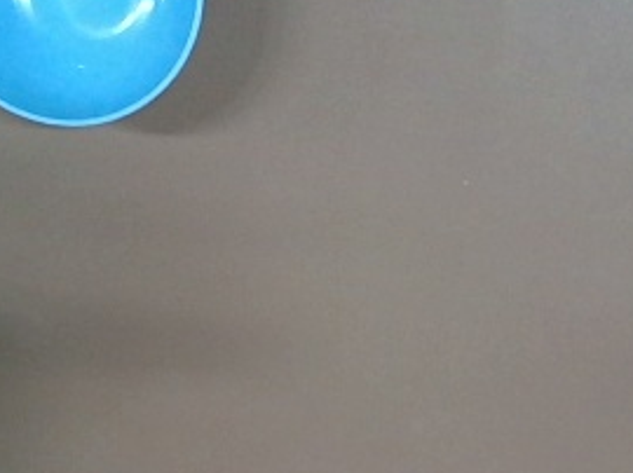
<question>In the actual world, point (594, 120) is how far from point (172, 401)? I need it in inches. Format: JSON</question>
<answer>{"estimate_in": 11.7}</answer>
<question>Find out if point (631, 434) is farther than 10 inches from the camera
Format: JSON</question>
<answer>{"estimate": true}</answer>
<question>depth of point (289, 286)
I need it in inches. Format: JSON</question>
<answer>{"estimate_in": 21.0}</answer>
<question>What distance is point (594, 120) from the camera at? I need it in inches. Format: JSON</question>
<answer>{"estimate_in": 19.9}</answer>
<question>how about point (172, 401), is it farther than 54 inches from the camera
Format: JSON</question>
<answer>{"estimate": false}</answer>
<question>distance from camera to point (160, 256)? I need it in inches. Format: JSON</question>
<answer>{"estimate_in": 20.9}</answer>
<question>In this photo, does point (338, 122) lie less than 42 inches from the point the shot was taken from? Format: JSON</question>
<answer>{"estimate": true}</answer>
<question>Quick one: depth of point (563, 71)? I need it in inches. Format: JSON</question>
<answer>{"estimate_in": 19.7}</answer>
